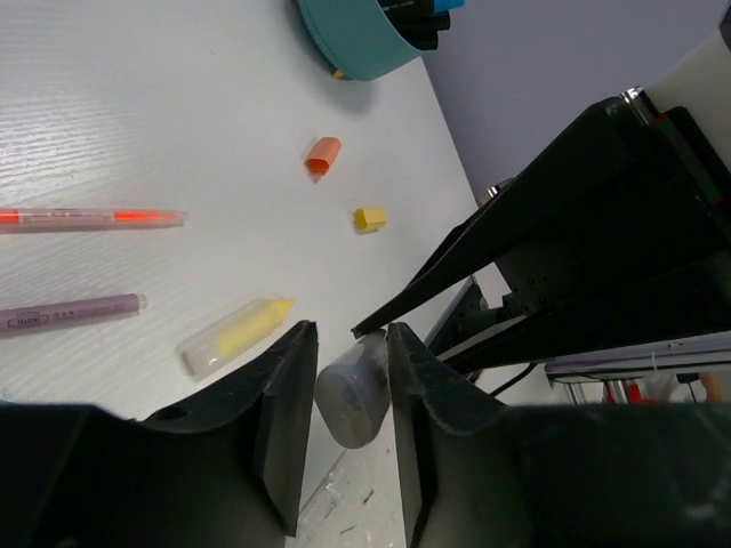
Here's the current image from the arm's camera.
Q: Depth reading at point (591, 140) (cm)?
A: 12.8 centimetres
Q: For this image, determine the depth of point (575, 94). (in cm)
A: 68.3 centimetres
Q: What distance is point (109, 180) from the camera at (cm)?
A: 27.5 centimetres
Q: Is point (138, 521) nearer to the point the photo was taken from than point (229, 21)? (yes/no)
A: Yes
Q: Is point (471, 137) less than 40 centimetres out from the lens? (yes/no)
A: No
